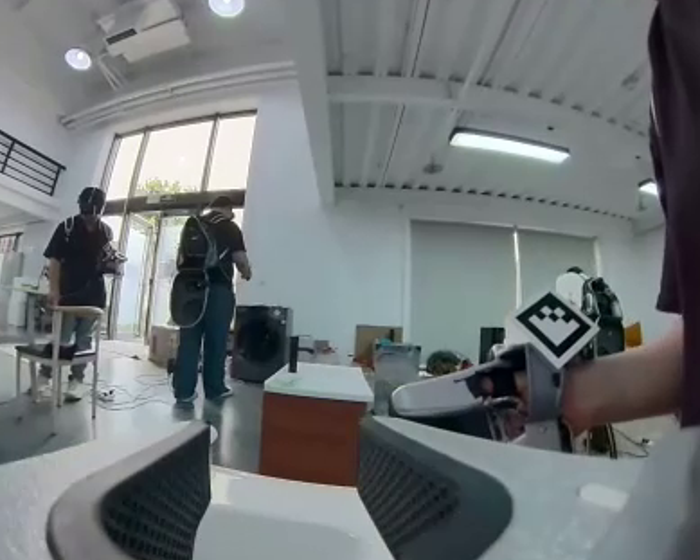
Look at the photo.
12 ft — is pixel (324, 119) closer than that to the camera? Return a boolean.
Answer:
True
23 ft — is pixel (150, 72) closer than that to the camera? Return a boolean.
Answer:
True
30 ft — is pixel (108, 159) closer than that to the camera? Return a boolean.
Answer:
True
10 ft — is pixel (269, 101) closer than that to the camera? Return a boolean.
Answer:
False
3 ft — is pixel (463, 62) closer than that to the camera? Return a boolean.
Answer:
False
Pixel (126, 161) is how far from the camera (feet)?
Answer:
13.8 ft
